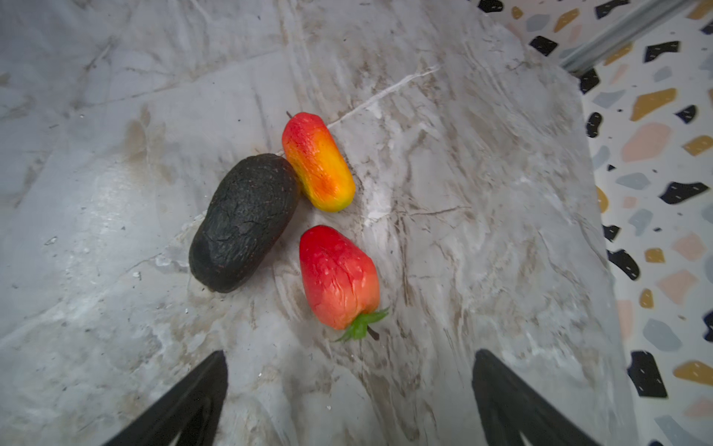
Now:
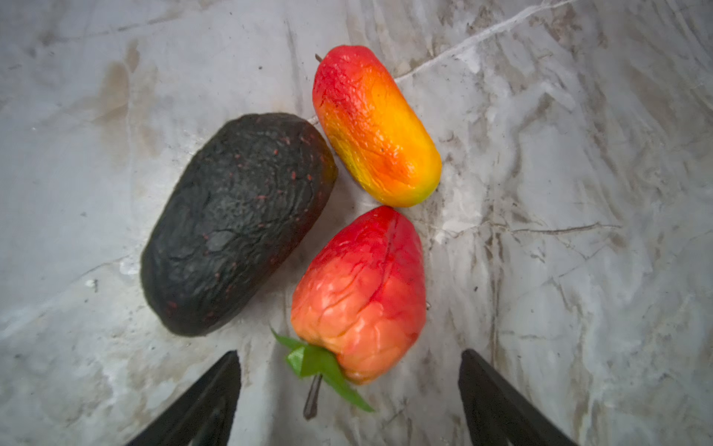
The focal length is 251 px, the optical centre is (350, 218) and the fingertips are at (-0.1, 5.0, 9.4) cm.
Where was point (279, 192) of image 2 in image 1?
[276, 198]
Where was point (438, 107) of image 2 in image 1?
[358, 141]
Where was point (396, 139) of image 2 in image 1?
[329, 171]
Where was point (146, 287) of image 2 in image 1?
[200, 259]
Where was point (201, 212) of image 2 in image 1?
[233, 213]
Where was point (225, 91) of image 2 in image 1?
[216, 137]
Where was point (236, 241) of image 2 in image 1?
[256, 227]
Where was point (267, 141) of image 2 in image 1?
[265, 171]
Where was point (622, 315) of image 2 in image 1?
[476, 259]
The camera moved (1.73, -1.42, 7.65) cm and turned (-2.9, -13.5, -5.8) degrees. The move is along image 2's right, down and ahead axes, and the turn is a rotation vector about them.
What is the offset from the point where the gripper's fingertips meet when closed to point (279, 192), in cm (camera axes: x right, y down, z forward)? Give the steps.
Same point in image 1: (276, 198)
Lens distortion: small
With the camera's turn undone = (276, 198) rotated by (2.9, 13.5, 5.8) degrees = (340, 182)
Shift in x = 340 − 279 = 61 px
Pixels from centre = 340 − 350 = -10 px
Depth = (focal length × move right − pixels from centre × move ahead) ÷ shift = (251 × 1.73 − (-10) × 7.65) ÷ 61 = (434.23 − (-76.5)) ÷ 61 = 510.73 ÷ 61 = 8.4 cm
Right of the camera = (x − centre x) × depth ÷ focal length = (279 − 350) × 8.4 ÷ 251 = -2.4 cm
Down from the camera = (y − centre y) × depth ÷ focal length = (192 − 218) × 8.4 ÷ 251 = -0.9 cm
Offset = (right, down, depth) − fingertips = (-2.4, -0.9, 8.4) − (-0.1, 5.0, 9.4) = (-2.3, -5.9, -1.0) cm
Between the fingers? no
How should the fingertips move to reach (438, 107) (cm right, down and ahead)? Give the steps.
Same point in image 1: (358, 141)
Lens distortion: small
With the camera's turn undone = (358, 141) rotated by (2.9, 13.5, 5.8) degrees = (428, 128)
Shift in y = 128 − 107 = 21 px
Pixels from centre = 128 − 218 = -90 px
Depth = (focal length × move down − pixels from centre × move ahead) ÷ shift = (251 × (-1.42) − (-90) × 7.65) ÷ 21 = (-356.42 − (-688.5)) ÷ 21 = 332.08 ÷ 21 = 15.8 cm
Right of the camera ≈ 5.6 cm
Down from the camera ≈ -6.6 cm
Offset = (right, down, depth) − fingertips = (5.6, -6.6, 15.8) − (-0.1, 5.0, 9.4) = (5.7, -11.6, 6.4) cm
Between the fingers? no
